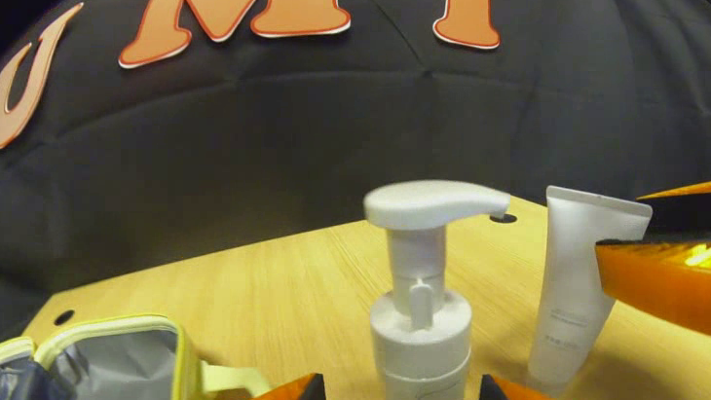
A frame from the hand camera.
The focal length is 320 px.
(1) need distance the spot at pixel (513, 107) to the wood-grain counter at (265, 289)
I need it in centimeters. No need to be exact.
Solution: About 64 centimeters
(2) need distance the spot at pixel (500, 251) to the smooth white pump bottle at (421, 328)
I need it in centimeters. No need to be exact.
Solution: About 37 centimeters
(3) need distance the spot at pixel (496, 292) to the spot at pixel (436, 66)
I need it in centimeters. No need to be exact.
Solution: About 46 centimeters
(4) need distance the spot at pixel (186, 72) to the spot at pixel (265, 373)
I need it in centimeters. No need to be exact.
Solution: About 50 centimeters
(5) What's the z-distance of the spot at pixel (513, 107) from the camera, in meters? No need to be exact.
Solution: About 0.61 meters
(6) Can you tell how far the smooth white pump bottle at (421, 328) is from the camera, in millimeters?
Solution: About 105 millimeters
